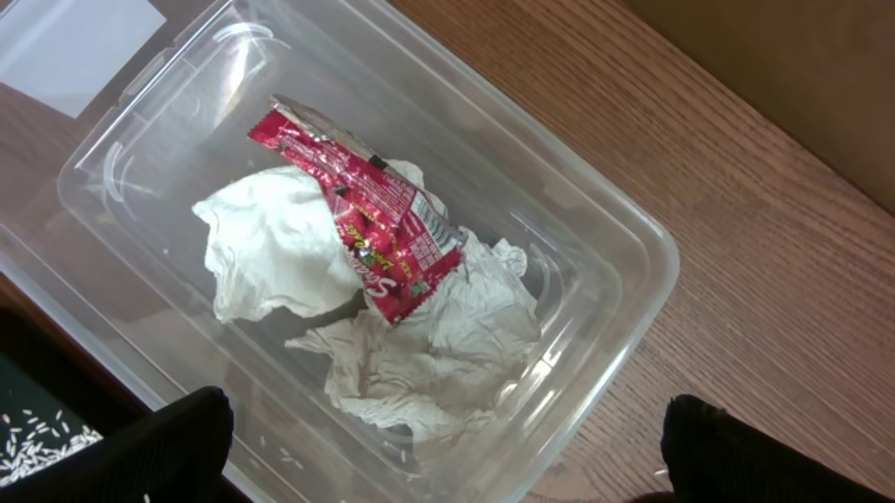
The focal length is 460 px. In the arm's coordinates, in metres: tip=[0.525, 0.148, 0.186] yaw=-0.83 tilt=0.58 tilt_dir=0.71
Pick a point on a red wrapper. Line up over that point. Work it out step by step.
Red wrapper: at (399, 238)
Where the gripper would land: (442, 348)
Gap right in the picture: about -0.023 m
Gap up in the picture: about 0.061 m
Picture right, in the arm's axes = (cos(yaw), sin(yaw)) = (cos(-0.83), sin(-0.83)) = (0.675, -0.738)
Picture up, in the arm's axes = (-sin(yaw), cos(yaw)) = (0.738, 0.675)
Move = gap right * picture right + gap up * picture up = -0.023 * (0.675, -0.738) + 0.061 * (0.738, 0.675) = (0.029, 0.058) m
New position = tip + move = (0.525, 0.148) + (0.029, 0.058) = (0.554, 0.206) m
Length of the move = sqrt(0.029^2 + 0.058^2) = 0.065 m
Lined up to begin with (within 0.02 m)? 0.065 >= 0.02, so no
